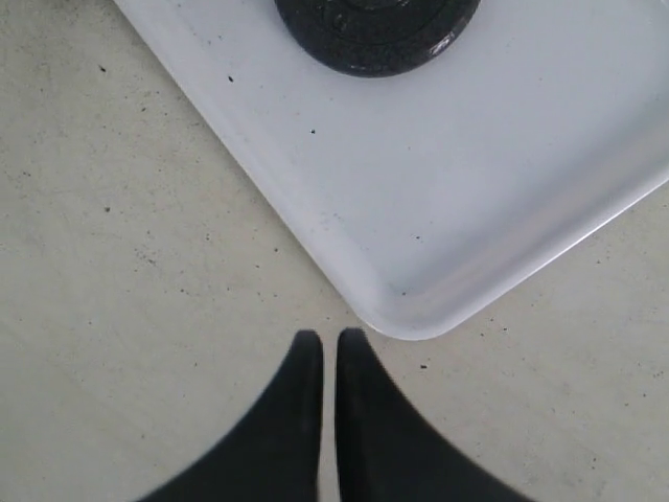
**Question:** Is the tray at 431,185 leftwards compared to the claw? Yes or no?
**Answer:** No.

**Question:** How much does the wrist need to advance for the fingertips to be even with the tray at 431,185?
**Answer:** ~12.8 cm.

**Question:** I'd like to know the vertical offset, gripper frame, from my fingers' line to the tray at 431,185.
**Answer:** 0.8 cm up.

